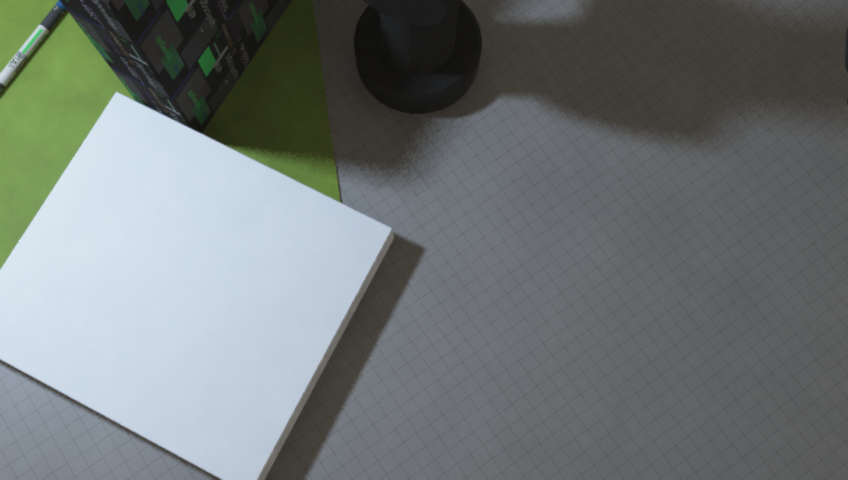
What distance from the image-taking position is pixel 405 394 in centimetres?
67.9

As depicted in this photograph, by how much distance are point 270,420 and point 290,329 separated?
0.068m

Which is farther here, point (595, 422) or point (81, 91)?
point (81, 91)

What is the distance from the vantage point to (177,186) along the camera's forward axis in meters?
0.685

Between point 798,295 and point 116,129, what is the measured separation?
1.851ft

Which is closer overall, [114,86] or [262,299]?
[262,299]

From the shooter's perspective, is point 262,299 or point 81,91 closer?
point 262,299

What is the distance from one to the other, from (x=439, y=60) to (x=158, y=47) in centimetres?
22.1

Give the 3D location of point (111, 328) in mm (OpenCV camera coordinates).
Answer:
(-235, 67, 656)

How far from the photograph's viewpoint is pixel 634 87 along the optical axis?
74.7cm

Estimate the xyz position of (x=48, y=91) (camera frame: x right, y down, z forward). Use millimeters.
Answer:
(-318, -126, 738)

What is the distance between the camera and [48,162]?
2.367 ft

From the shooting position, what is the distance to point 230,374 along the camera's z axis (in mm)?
649

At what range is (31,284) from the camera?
0.664 metres

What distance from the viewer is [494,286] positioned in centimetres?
70.2

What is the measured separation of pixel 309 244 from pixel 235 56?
0.563 ft

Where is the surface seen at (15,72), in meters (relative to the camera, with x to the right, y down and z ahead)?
(-0.346, -0.142, 0.737)

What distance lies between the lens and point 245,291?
66.5 cm

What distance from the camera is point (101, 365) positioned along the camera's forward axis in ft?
2.130

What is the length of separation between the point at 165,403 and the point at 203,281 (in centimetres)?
9.5

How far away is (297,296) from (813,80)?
0.476 meters
